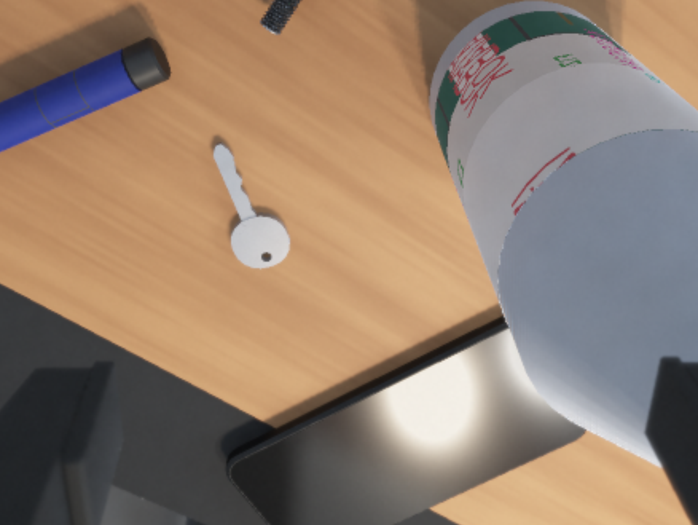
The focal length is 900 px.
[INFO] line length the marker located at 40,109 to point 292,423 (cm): 16
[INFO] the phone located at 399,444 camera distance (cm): 37
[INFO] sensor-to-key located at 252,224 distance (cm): 33
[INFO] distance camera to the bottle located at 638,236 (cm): 17
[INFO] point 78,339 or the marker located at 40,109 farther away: point 78,339
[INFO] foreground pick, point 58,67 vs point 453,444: point 58,67
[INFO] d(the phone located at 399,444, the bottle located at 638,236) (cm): 22
